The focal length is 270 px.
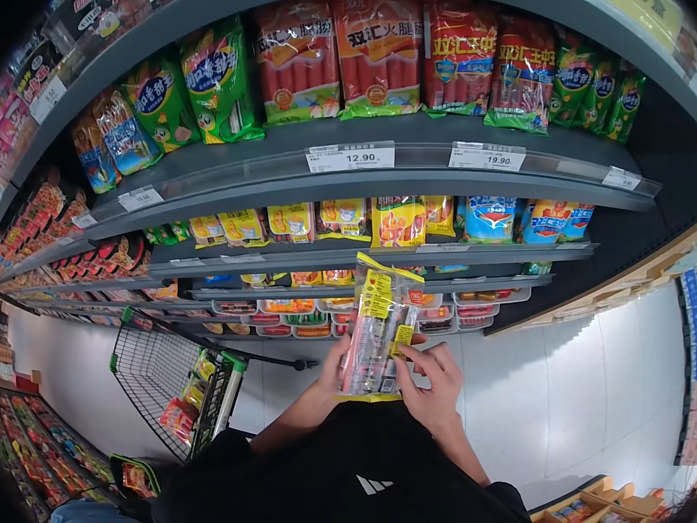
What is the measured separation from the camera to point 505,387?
1.250 metres

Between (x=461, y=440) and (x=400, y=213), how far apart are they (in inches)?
16.11

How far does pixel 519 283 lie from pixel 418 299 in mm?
512

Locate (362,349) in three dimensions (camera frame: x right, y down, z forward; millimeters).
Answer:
(17, 119, 349)

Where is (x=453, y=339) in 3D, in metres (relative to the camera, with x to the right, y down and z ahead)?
(0.622, 0.462, 1.462)

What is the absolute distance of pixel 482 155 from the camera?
27.4 centimetres

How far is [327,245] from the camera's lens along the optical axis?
0.560 m

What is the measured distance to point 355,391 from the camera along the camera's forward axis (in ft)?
1.133

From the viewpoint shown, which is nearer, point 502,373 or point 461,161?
point 461,161

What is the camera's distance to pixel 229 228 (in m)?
0.532

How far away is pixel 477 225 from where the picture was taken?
0.475 m

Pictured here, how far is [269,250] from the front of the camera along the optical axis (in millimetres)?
550

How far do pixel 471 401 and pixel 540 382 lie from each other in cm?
48.6

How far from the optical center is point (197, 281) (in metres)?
0.812

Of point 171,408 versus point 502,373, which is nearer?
point 171,408

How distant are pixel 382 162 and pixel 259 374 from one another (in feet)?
4.981

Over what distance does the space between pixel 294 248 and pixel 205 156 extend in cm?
26.5

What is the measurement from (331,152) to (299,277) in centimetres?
48.6

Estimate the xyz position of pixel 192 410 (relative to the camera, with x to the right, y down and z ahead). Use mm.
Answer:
(-609, 557, 784)

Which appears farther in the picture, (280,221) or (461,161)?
(280,221)

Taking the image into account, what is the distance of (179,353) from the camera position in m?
1.112

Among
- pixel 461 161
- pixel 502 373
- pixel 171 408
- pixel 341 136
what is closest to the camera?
pixel 461 161

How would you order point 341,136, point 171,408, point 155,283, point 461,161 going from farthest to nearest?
point 171,408 > point 155,283 > point 341,136 > point 461,161
